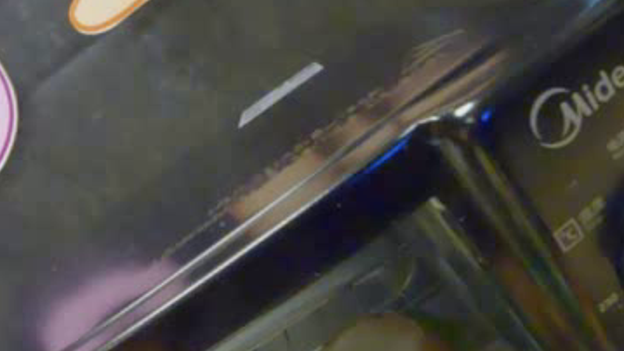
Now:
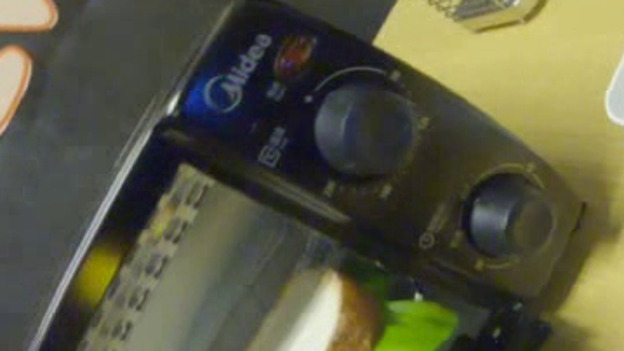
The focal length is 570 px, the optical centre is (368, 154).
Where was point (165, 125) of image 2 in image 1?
[443, 131]
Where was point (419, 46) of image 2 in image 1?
hidden
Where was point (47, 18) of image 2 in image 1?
out of view
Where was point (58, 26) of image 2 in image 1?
out of view
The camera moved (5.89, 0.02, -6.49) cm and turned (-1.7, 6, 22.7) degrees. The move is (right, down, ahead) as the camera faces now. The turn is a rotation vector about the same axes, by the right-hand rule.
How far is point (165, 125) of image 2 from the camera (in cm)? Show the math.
In image 1: (443, 131)
Lens distortion: too large to triangulate
Estimated depth ≈ 15.8 cm
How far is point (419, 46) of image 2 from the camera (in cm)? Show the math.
In image 1: hidden, so can't triangulate
Estimated depth ≈ 58.4 cm
